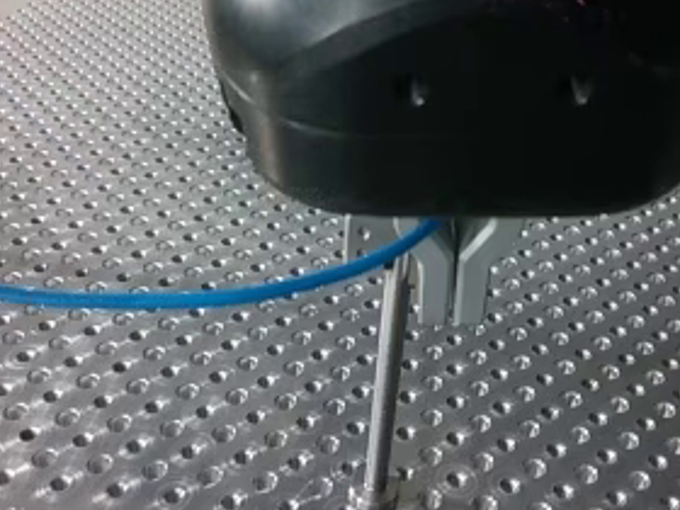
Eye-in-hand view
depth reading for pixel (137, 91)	0.553 meters.
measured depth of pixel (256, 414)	0.300 meters.
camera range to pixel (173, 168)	0.464 meters.
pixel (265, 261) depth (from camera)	0.386 meters.
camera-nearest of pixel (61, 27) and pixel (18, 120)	Pixel (18, 120).
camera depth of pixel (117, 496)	0.264 meters.
